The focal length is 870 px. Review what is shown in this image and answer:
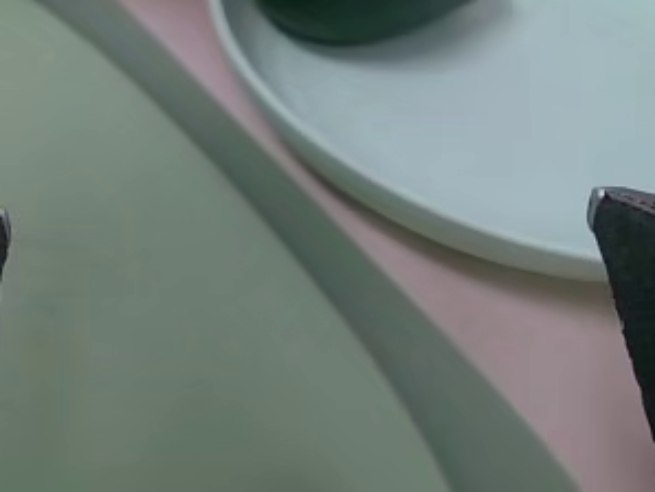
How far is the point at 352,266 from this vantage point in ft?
0.676

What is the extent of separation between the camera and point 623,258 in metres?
0.102

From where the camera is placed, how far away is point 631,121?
0.263 m

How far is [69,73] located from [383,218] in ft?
0.331

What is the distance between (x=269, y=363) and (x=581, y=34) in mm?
167

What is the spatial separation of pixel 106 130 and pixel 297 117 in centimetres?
5.2

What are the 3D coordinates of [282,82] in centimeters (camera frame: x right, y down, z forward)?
(-1.3, -4.6, 24.3)

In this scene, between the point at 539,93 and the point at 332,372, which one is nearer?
the point at 332,372

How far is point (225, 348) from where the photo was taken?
19.0cm

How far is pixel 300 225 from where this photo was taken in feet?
0.696

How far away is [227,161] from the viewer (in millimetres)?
223

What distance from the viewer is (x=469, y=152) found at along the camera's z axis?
0.240 m

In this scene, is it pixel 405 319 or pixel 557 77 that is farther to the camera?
pixel 557 77

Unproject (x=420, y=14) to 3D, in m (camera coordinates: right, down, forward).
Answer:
(0.027, -0.068, 0.253)

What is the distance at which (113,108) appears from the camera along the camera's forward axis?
0.235m

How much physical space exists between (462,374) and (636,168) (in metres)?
0.095

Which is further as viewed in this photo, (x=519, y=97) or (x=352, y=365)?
(x=519, y=97)

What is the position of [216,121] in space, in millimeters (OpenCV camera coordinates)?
(-30, -34, 231)

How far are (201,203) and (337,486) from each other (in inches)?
3.11

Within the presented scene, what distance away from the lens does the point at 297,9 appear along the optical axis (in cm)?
24.4

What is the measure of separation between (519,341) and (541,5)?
0.469 feet
